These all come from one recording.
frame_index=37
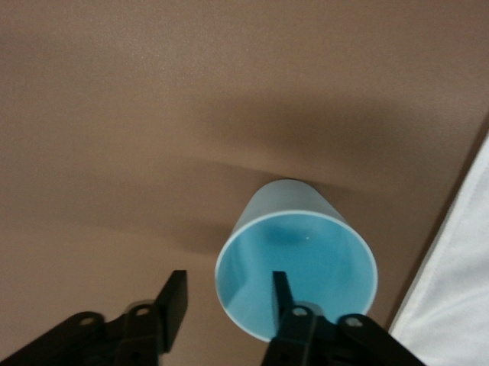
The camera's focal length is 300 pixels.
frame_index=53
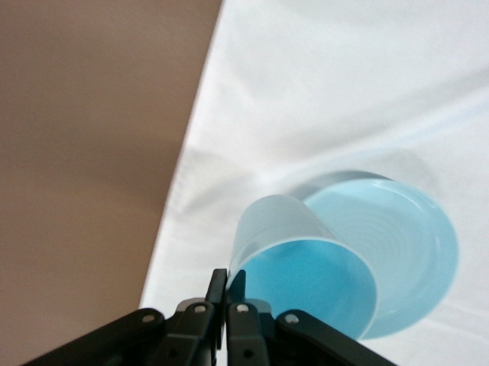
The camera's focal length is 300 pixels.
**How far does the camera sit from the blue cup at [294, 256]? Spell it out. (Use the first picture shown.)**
Twenty-two centimetres.

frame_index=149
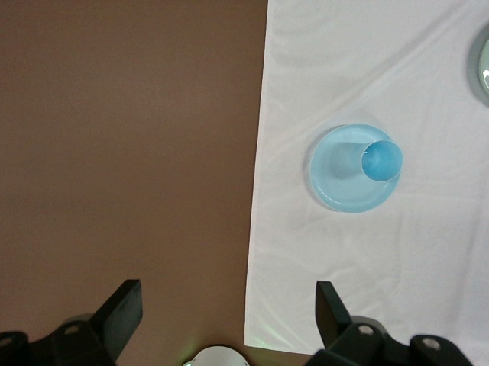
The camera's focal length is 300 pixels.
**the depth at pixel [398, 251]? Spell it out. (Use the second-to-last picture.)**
Thirty centimetres.

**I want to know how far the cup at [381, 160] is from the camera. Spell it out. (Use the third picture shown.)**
Fifty-eight centimetres.

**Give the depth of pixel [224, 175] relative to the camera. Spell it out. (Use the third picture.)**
Sixty-three centimetres.

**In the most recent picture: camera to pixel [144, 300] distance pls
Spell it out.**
Seventy centimetres.

